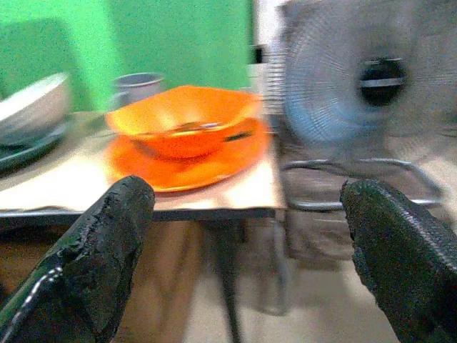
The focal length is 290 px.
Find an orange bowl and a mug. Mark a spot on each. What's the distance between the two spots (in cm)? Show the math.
Orange bowl: at (184, 121), depth: about 46.3 cm
Mug: at (133, 87), depth: about 46.7 cm
Gap in the image plane: about 10.0 cm
Depth gap = 46.7 - 46.3 = 0.4 cm
Total distance = sqrt(gap in the image plane^2 + depth gap^2) = sqrt(10.0^2 + 0.4^2) = 10.0 cm
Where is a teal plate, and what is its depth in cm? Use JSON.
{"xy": [13, 156], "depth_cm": 37.3}
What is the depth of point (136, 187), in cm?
8.8
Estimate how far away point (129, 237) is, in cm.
7.9
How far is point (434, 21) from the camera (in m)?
0.576
